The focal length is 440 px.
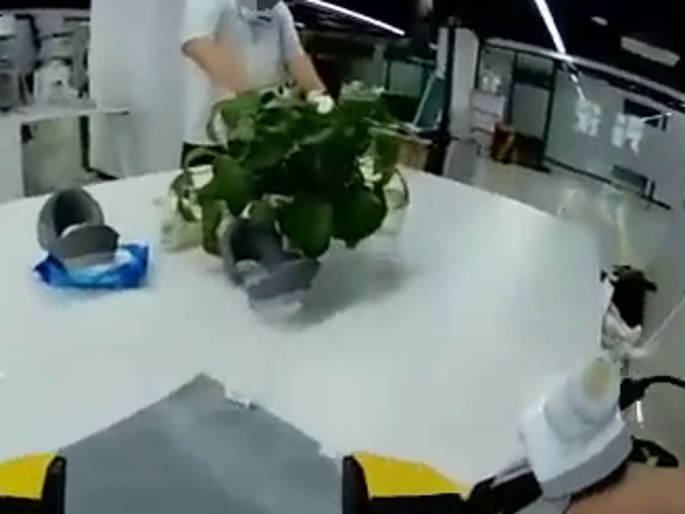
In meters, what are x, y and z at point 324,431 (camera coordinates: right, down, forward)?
(-0.011, 0.173, 0.421)

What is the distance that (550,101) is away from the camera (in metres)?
5.760

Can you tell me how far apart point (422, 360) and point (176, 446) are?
1.095 ft

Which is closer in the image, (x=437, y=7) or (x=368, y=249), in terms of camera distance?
(x=368, y=249)

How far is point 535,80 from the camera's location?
5.788 meters

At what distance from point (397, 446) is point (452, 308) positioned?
0.342 meters

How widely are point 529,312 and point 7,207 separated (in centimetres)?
110.7

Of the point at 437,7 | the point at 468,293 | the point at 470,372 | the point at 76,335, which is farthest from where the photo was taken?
the point at 437,7

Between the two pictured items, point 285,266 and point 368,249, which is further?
point 368,249

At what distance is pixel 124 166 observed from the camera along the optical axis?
312.2 cm

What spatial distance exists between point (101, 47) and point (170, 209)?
132.98 inches

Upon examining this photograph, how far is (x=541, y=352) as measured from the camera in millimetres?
635

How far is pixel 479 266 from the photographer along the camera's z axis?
3.001 feet

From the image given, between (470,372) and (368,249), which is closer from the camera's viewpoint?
(470,372)

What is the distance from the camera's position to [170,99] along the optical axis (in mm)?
2919

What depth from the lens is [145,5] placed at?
2.631 metres

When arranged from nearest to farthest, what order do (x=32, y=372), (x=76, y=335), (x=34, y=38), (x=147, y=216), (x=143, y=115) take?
1. (x=32, y=372)
2. (x=76, y=335)
3. (x=147, y=216)
4. (x=143, y=115)
5. (x=34, y=38)

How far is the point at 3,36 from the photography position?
419.4 centimetres

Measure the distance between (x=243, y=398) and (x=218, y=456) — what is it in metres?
0.088

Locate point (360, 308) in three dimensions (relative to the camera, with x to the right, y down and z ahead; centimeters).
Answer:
(2.8, 7.6, 67.0)

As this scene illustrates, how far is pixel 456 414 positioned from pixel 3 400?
495 mm

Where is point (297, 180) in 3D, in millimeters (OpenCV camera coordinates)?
(-63, -109, 630)

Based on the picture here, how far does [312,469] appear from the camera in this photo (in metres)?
0.372
